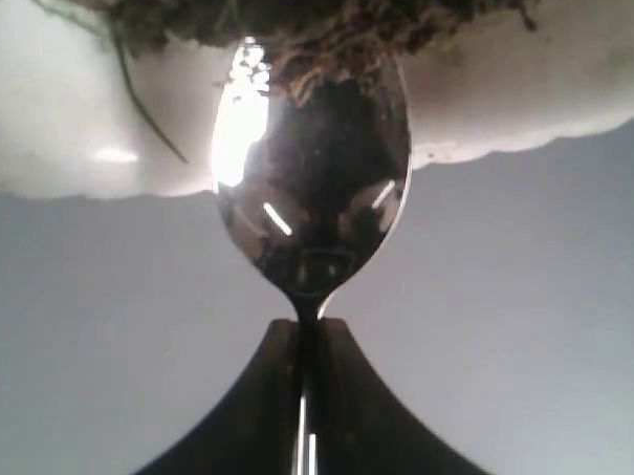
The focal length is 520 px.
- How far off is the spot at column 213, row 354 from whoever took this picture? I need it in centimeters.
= 57.0
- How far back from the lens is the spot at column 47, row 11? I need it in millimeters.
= 89
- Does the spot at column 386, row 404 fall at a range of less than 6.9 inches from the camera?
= yes
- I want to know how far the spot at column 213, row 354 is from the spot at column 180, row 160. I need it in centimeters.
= 48.4
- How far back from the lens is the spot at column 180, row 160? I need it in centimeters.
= 11.6
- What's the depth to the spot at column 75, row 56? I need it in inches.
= 3.8
